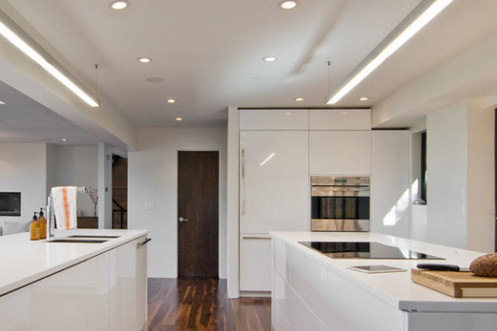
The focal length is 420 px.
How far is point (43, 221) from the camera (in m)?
3.016
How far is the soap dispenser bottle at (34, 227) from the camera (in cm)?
297.5
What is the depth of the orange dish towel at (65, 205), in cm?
309.0
